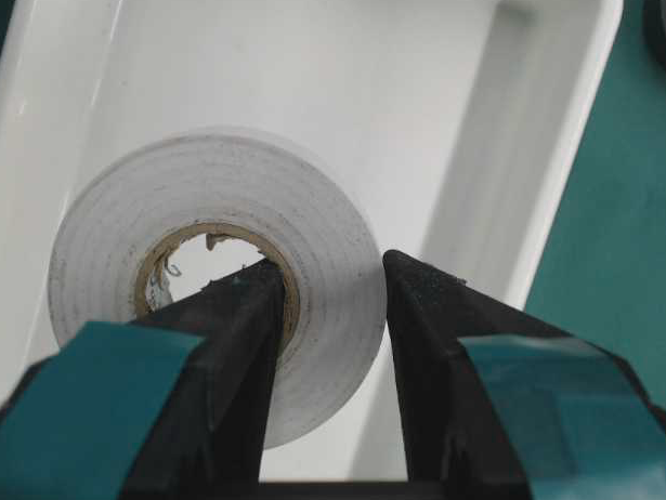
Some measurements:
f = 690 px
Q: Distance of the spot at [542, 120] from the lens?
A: approx. 281 millimetres
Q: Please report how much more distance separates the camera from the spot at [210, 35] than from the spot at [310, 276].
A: approx. 172 millimetres
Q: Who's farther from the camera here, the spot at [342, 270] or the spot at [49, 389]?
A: the spot at [342, 270]
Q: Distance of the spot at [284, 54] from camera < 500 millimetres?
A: yep
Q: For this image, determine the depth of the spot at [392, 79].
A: approx. 304 millimetres
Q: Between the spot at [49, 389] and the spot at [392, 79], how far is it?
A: approx. 245 millimetres
